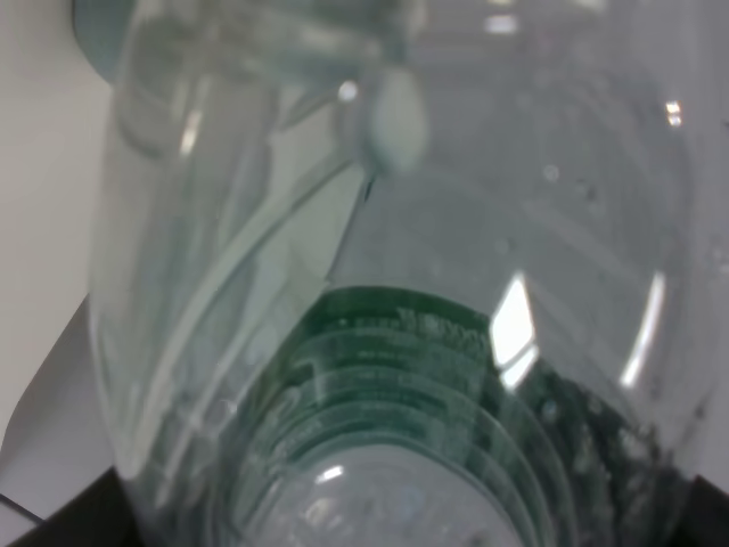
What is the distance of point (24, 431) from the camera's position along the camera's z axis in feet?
1.186

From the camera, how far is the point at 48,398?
1.197 ft

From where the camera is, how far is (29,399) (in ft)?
1.140

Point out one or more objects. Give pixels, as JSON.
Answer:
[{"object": "bottle", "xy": [398, 285]}]

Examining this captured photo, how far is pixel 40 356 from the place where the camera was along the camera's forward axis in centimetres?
33.4
